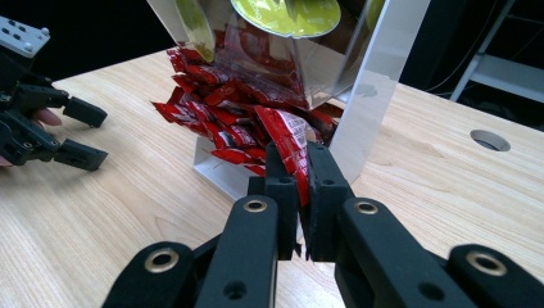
- How far off is the spot at pixel <25, 46> from whoever took this picture? Round it. Tell me briefly.
- Roughly 23 centimeters from the viewpoint.
- Quick one: depth of the red packets near <218, 116>? Round it. Answer in a sentence. Don't guess: give "not visible" if it isn't shown.
- The red packets near <218, 116> sit about 19 centimeters away.
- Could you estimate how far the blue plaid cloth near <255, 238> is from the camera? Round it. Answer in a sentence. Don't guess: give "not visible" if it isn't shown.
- not visible
- Quick one: depth of the red packet near <290, 149>? Round it. Answer in a sentence. Don't guess: give "not visible" if it isn't shown.
- It's about 10 centimeters away.
